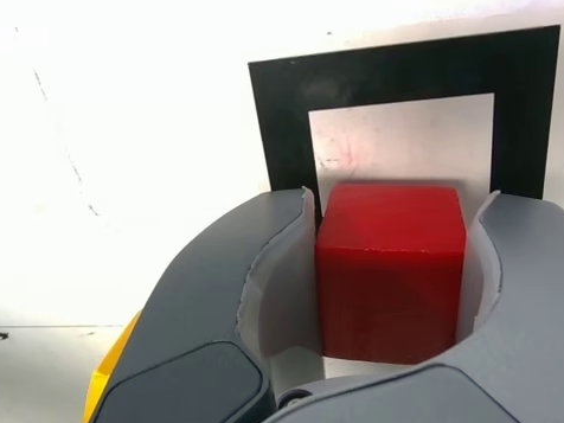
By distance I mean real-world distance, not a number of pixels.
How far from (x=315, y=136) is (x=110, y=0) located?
0.265ft

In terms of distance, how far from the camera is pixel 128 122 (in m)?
0.177

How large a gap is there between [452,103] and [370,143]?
1.18 inches

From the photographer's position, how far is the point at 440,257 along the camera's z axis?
11.3cm

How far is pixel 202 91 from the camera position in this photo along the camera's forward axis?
166 millimetres

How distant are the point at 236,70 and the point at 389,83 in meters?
0.052

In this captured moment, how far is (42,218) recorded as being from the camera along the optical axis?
0.670 feet

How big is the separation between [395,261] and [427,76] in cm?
6.8

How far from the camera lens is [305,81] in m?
0.158

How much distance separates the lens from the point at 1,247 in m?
0.216

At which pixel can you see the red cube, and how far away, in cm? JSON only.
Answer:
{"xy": [391, 273], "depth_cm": 11.7}

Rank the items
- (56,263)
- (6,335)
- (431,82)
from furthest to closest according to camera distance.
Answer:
(6,335)
(56,263)
(431,82)

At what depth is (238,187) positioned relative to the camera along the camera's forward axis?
0.590 ft

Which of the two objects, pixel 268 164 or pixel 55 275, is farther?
pixel 55 275

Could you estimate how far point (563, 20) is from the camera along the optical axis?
5.31 inches

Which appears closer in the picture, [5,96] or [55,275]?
[5,96]

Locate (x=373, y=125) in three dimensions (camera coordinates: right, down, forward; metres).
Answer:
(0.032, -0.030, 0.160)

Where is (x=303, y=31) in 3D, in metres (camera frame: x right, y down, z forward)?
(0.007, -0.058, 0.151)
